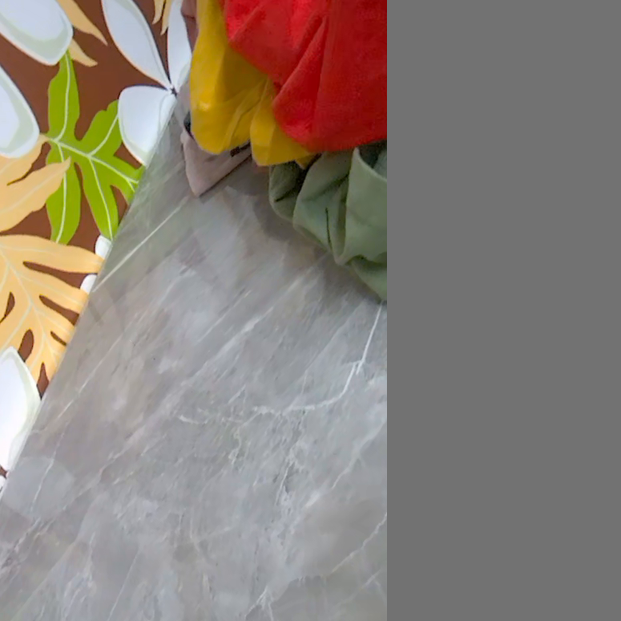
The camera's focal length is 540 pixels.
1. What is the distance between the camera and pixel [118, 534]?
34.6 cm.
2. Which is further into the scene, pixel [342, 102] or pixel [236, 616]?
Pixel [342, 102].
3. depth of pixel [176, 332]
44.8 cm.
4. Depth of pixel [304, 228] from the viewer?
39.7 cm.
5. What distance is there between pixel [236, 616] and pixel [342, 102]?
27.3 cm.
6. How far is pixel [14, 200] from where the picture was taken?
58.9 cm.
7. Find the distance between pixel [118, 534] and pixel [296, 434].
13.6 cm.
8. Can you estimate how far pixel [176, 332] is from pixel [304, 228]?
12.1 cm.
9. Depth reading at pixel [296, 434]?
31.0 cm.
